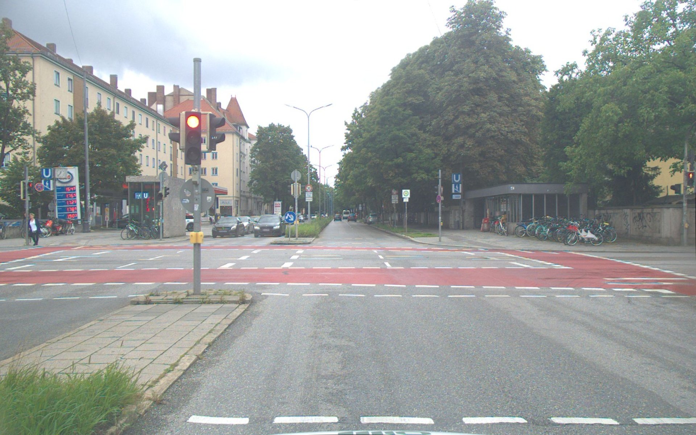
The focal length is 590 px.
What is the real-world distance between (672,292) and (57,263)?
698 inches

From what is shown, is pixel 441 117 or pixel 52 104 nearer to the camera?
pixel 441 117

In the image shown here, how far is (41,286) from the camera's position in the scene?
1314 centimetres

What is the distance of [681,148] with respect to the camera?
90.3ft

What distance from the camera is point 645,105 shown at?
85.9ft

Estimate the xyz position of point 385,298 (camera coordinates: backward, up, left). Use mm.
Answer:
(-10704, -1478, -591)

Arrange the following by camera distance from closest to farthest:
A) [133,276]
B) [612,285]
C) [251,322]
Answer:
1. [251,322]
2. [612,285]
3. [133,276]

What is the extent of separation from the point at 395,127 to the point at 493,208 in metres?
10.5

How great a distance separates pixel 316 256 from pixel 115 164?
3574cm

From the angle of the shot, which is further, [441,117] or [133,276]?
[441,117]

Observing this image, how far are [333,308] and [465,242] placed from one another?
22.7 m

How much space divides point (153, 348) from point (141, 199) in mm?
33316

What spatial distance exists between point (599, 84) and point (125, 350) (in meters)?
28.5

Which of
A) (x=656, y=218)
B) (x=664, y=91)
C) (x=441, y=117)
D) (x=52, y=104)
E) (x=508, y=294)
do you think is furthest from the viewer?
(x=52, y=104)

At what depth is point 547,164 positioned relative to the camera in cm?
4347

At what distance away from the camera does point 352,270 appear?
51.9ft

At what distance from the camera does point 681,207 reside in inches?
1086

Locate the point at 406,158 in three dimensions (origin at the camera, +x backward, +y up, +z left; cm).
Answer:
(-4734, 430, -423)

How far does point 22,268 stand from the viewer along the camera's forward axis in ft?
57.8

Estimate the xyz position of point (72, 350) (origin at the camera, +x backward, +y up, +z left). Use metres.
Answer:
(-6.26, -1.39, 3.01)

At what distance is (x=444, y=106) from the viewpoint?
48.1 m

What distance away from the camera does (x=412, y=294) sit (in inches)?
447
